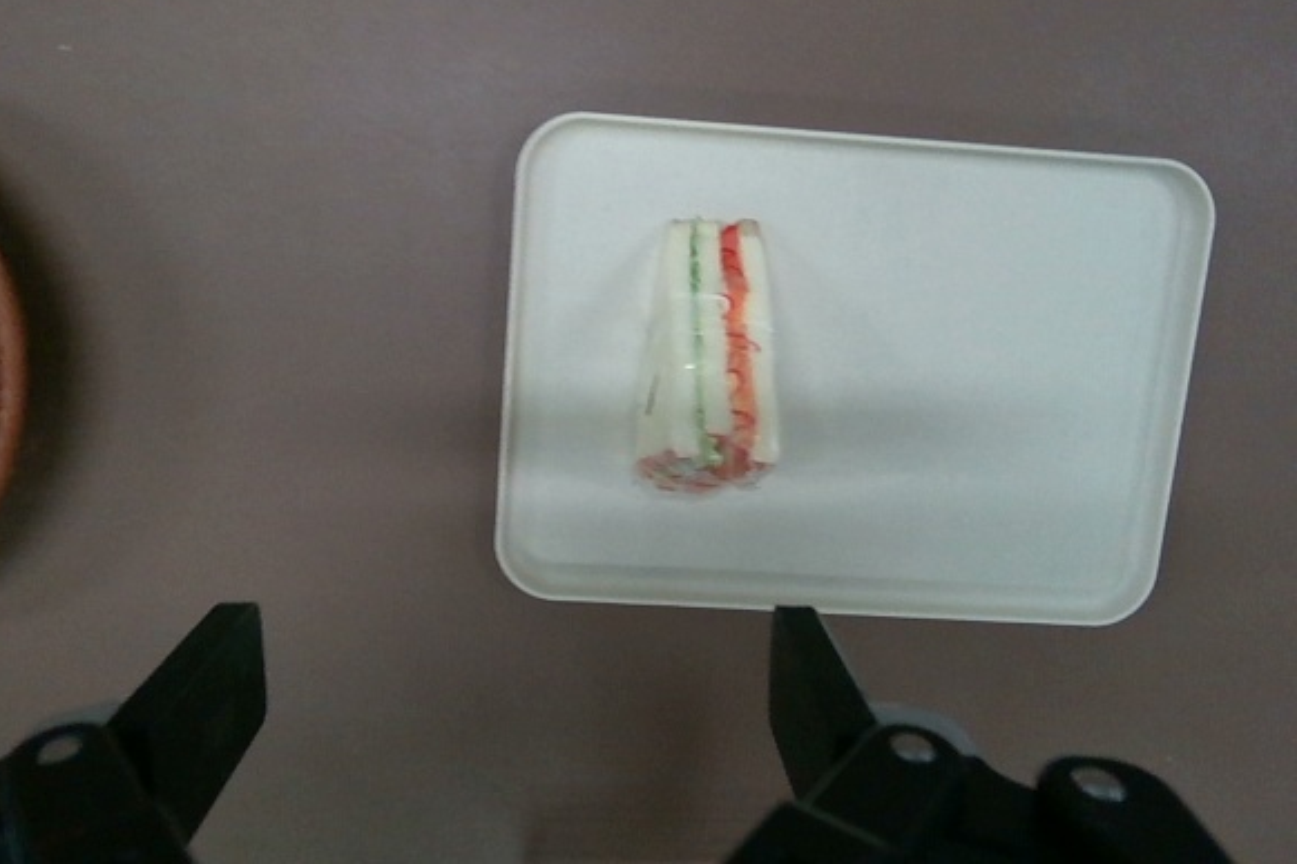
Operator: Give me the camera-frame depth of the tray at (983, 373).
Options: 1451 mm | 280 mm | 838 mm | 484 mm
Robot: 484 mm
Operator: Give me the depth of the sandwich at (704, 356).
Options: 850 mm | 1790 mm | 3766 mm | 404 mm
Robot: 404 mm
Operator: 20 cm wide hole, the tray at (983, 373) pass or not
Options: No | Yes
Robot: No
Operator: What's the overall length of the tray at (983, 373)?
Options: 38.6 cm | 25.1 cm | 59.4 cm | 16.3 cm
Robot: 38.6 cm
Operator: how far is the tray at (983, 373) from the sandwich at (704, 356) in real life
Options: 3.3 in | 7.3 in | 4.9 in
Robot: 7.3 in
